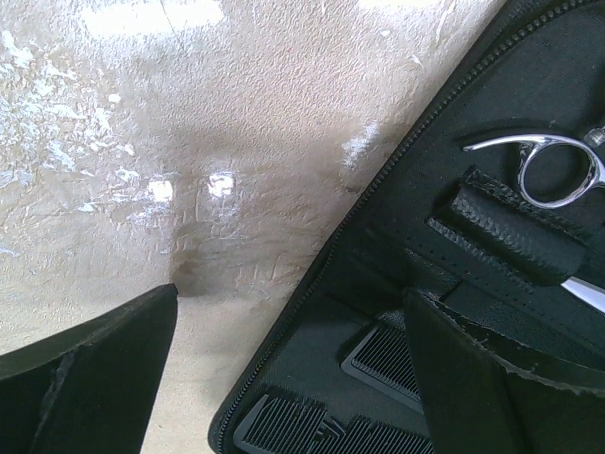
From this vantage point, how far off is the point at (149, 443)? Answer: About 0.199 m
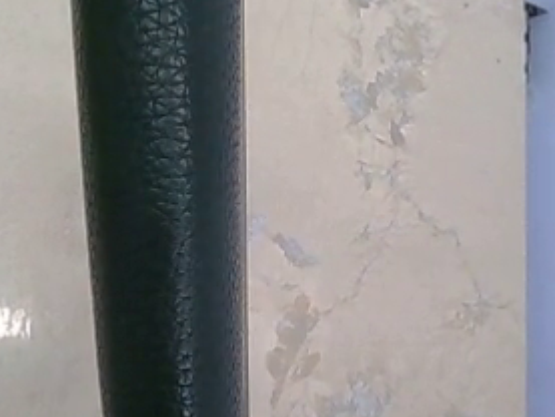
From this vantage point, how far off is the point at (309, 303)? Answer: About 0.504 m
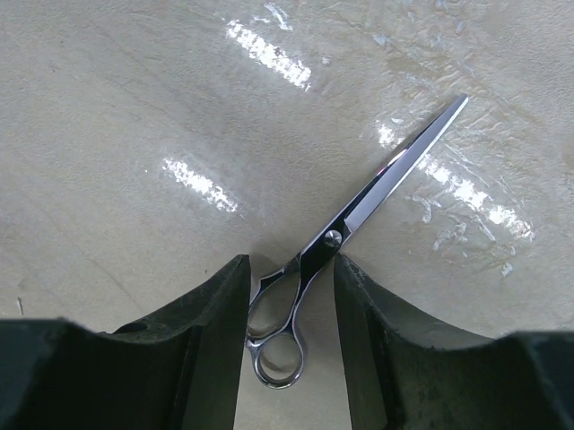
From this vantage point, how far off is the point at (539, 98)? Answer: About 0.129 m
